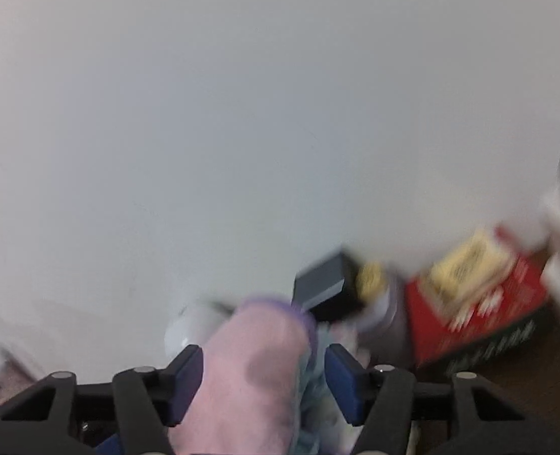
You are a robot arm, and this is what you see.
| camera range to the spot at pixel x=342, y=235 | 32.7 cm |
| camera range to the spot at pixel x=519, y=176 | 25.5 cm |
| camera range to the spot at pixel x=475, y=198 | 27.7 cm |
| camera range to the spot at pixel x=438, y=269 | 30.7 cm |
| camera range to the spot at pixel x=474, y=44 | 21.7 cm |
| camera range to the spot at pixel x=336, y=52 | 24.7 cm |
